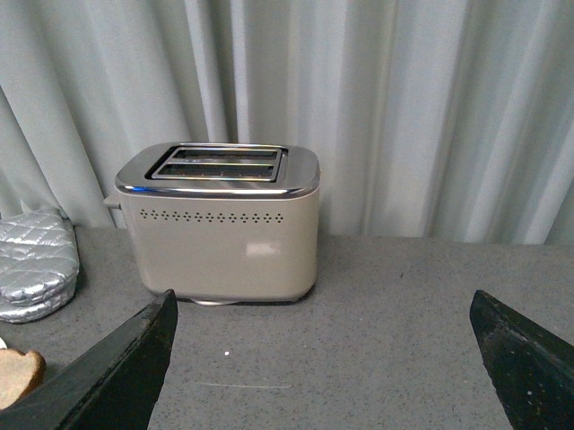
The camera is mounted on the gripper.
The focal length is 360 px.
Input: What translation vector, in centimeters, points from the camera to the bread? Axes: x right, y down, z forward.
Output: [-26.9, 15.3, 36.0]
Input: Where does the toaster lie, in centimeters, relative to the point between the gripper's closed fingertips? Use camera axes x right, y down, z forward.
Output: [-8.3, -2.7, 30.9]
